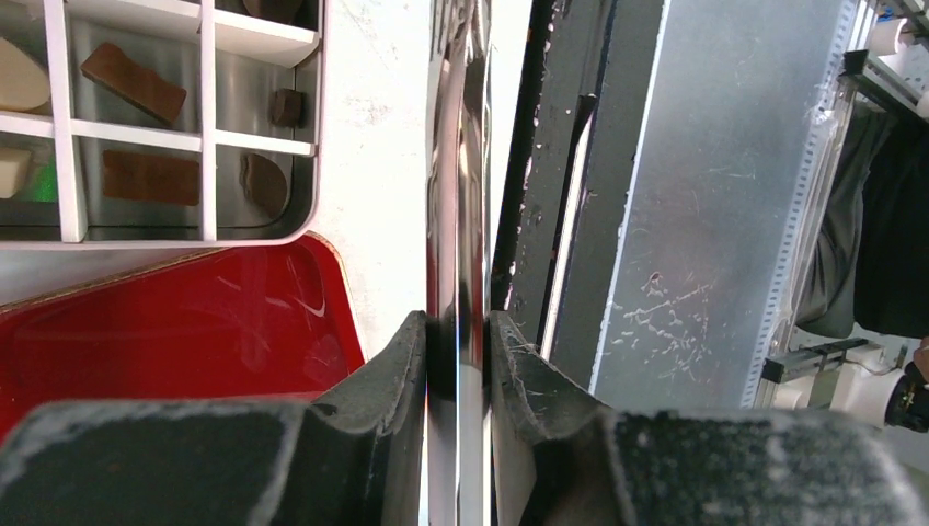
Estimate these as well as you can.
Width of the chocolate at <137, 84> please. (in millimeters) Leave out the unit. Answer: 16
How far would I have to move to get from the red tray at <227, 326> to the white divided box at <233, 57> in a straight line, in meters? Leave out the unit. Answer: 0.140
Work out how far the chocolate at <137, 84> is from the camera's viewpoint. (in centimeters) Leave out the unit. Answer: 19.5
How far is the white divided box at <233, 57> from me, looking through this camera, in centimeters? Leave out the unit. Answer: 23.2
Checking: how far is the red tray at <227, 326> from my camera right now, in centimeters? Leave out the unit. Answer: 25.7
